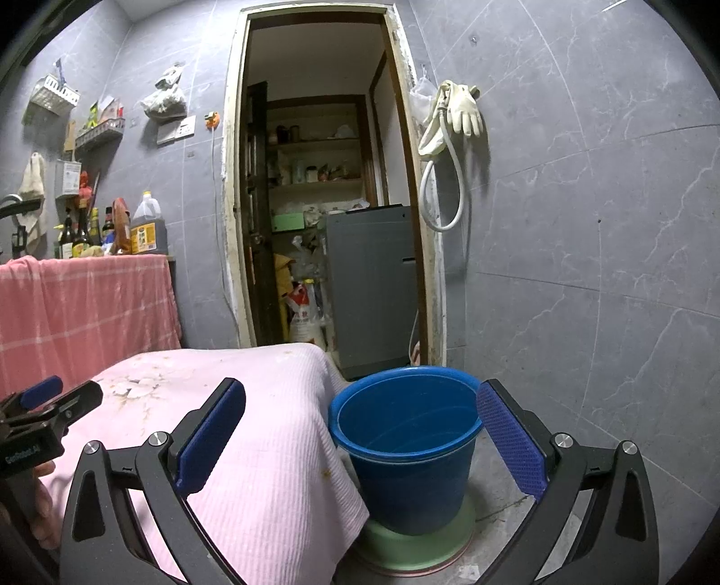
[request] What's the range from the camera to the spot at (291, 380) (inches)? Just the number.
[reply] 14.0
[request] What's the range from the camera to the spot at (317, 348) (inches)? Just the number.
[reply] 20.6
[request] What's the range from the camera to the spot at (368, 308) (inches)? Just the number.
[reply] 53.6
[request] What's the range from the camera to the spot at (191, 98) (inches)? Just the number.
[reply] 28.9
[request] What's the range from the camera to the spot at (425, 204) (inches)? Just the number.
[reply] 33.0
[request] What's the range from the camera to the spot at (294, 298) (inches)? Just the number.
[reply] 72.3
